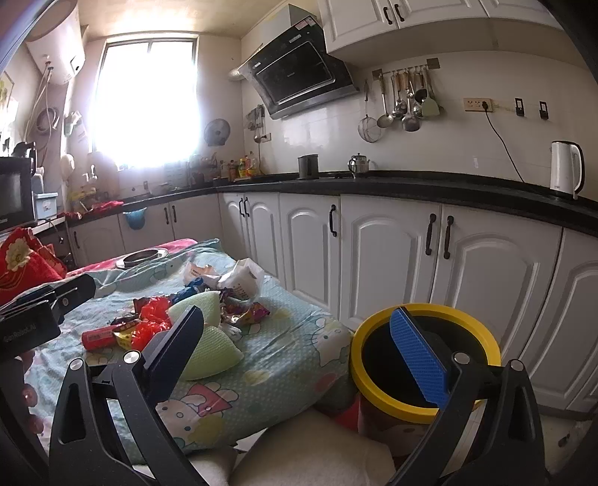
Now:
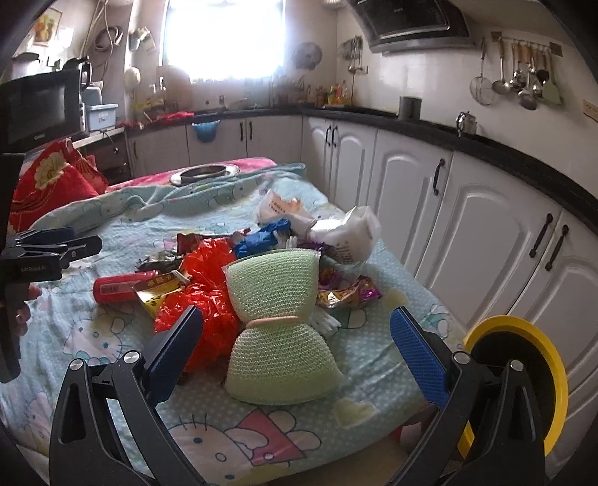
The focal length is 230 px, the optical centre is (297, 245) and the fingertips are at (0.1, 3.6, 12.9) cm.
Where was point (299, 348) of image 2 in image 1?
[210, 338]
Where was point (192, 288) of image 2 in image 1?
[150, 324]
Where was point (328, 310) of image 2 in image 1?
[232, 324]
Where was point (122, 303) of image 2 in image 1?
[103, 347]
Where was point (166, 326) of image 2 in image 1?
[143, 344]
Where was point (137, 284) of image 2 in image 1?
[113, 330]
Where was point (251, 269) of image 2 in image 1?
[181, 306]
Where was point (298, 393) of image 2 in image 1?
[215, 364]
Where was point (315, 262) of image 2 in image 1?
[216, 295]
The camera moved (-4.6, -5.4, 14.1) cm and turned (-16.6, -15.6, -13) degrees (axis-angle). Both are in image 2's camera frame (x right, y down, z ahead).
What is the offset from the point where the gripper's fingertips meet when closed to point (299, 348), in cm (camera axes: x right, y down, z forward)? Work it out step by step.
In image 1: (210, 338)
Lens distortion: noticeable, but triangulation still works here
Without the rotation = (210, 338) rotated by (16.6, 15.6, 13) degrees = (270, 251)
Shift in y = 251 - 348 = -97 px
Pixels from centre = 251 - 245 = 6 px
Depth = (focal length × move down - pixels from centre × move ahead) / shift = (230 × (-5.4) - 6 × 14.1) / (-97) = (-1242 - 84.6) / (-97) = -1326.6 / (-97) = 13.7 cm
Right of the camera ≈ 0.2 cm
Down from the camera ≈ 6.6 cm
From the fingertips = (right, down, depth) - fingertips = (0.2, 6.6, 13.7) - (0.1, 3.6, 12.9) = (0.1, 3.0, 0.8) cm
Between the fingers? no
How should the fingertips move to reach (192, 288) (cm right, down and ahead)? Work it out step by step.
In image 1: (150, 324)
Lens distortion: too large to triangulate
Depth ≈ 18.4 cm
Right of the camera ≈ -9.2 cm
Down from the camera ≈ 3.8 cm
From the fingertips = (right, down, depth) - fingertips = (-9.2, 3.8, 18.4) - (0.1, 3.6, 12.9) = (-9.3, 0.2, 5.5) cm
Between the fingers? no
